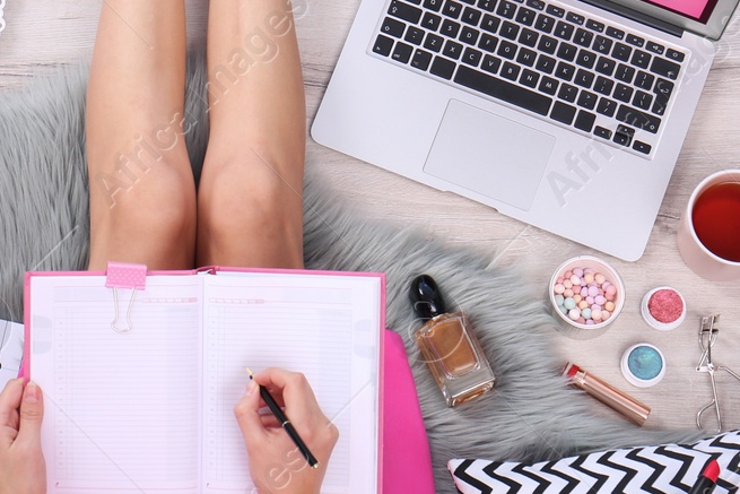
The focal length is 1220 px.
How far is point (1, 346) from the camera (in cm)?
113.7
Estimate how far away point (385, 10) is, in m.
1.16
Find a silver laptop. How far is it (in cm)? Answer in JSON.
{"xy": [538, 33], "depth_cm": 112.7}
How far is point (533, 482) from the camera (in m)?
1.04
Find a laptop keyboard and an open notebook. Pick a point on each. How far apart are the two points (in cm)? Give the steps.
Laptop keyboard: at (531, 53), depth ~ 112.8 cm
Open notebook: at (192, 386), depth ~ 103.9 cm
Offset in the image plane ~ 42.2 cm
Depth offset = 112.8 - 103.9 = 8.9 cm
Total distance = sqrt(offset in the image plane**2 + depth offset**2) = sqrt(42.2**2 + 8.9**2) = 43.1 cm
